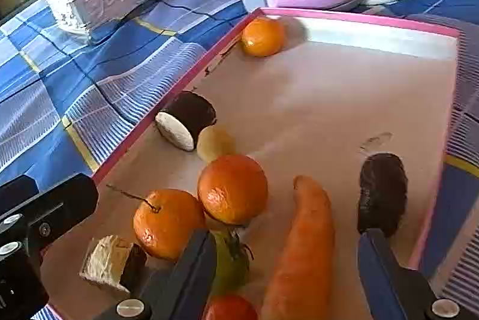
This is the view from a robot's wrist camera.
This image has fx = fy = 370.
What distance is the dark wrinkled fruit seen at (381,208) from the camera at? Round it. Answer in a sentence.
The range from the camera to the dark wrinkled fruit seen at (381,208) is 16 cm.

How far is the orange fruit seen at (231,186) from where the picture was taken? Round it. Answer in a sentence.
Measured from the camera, the orange fruit seen at (231,186) is 18 cm away.

how far the dark wrinkled fruit seen at (381,208) from the orange fruit seen at (231,186)
Round it. Answer in a sentence.
Measured point to point, the dark wrinkled fruit seen at (381,208) and the orange fruit seen at (231,186) are 7 cm apart.

How broad is the orange fruit seen at (231,186)? Round it. Answer in a sentence.
The real-world width of the orange fruit seen at (231,186) is close to 4 cm.

